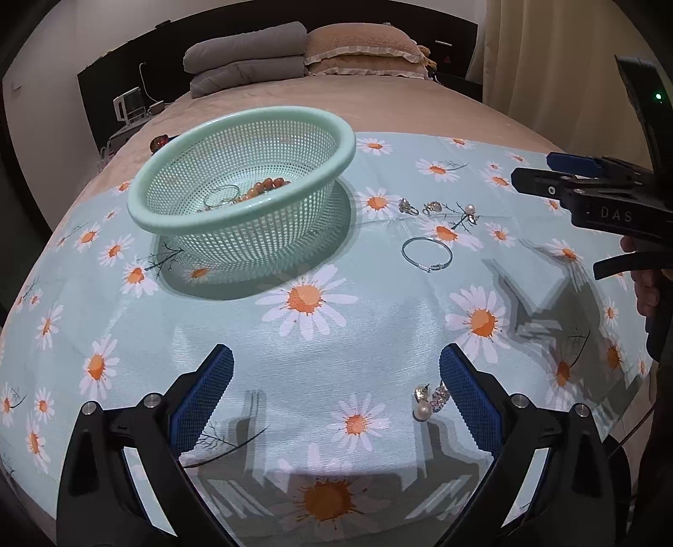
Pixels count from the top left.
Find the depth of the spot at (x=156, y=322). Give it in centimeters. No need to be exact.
Looks like 17 cm.
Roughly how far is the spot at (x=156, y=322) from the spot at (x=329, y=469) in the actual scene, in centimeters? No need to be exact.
They're about 16 cm apart.
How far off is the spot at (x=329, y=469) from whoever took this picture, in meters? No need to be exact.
It's roughly 0.12 m from the lens.
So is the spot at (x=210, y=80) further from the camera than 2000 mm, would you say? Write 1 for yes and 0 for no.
0
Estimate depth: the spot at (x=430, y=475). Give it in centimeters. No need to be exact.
11 cm from the camera.
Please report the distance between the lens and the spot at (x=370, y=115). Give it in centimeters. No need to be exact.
46 cm.
